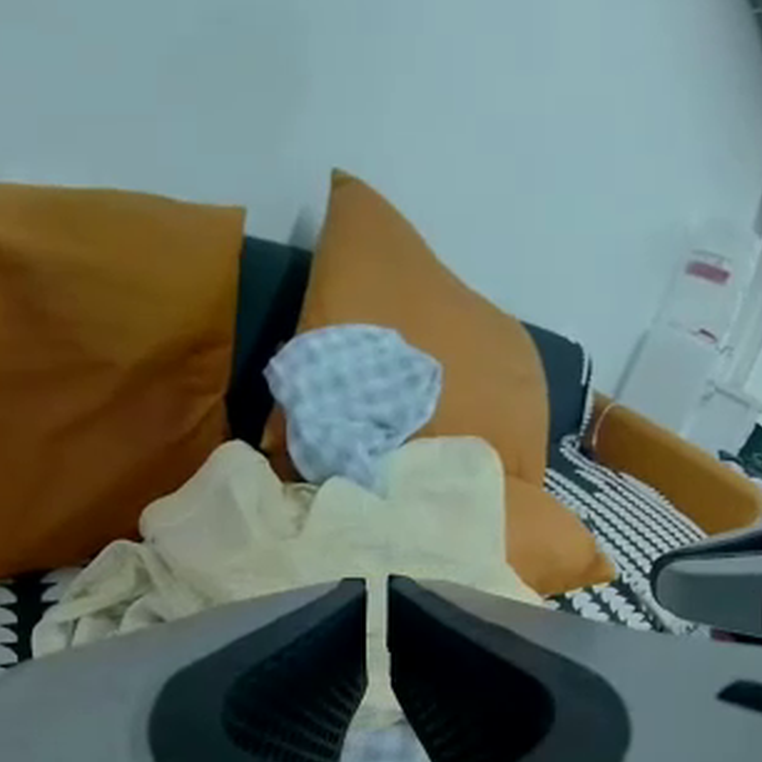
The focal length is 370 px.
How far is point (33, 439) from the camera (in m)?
0.22
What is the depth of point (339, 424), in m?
0.28
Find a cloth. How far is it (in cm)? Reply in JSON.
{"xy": [352, 392], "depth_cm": 29.5}
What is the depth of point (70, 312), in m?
0.24
